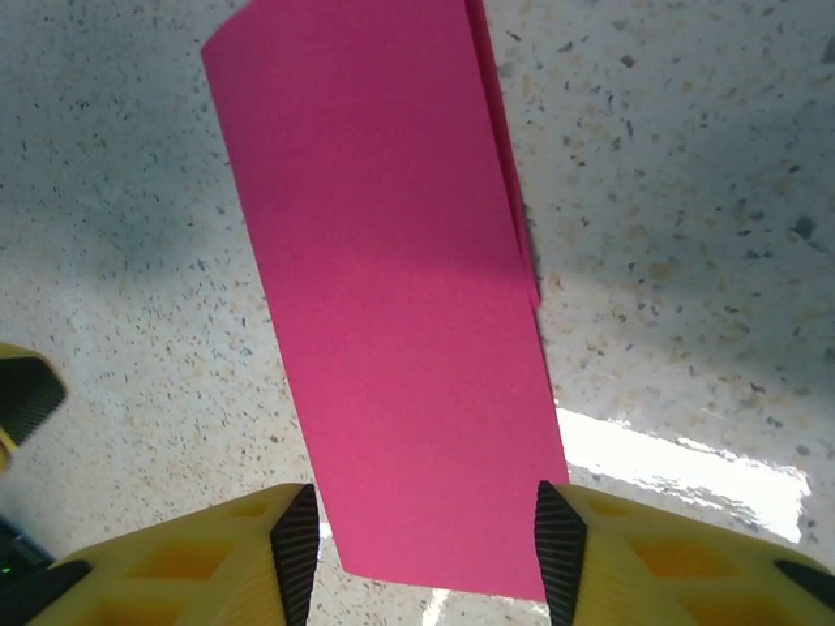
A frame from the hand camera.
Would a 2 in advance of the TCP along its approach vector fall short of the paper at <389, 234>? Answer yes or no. Yes
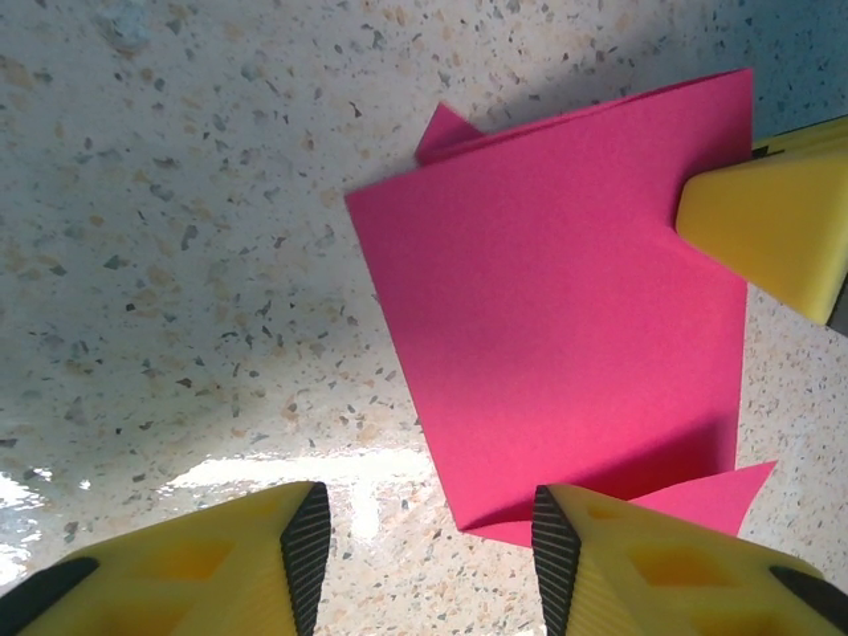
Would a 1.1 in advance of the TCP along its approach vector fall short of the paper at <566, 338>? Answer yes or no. Yes
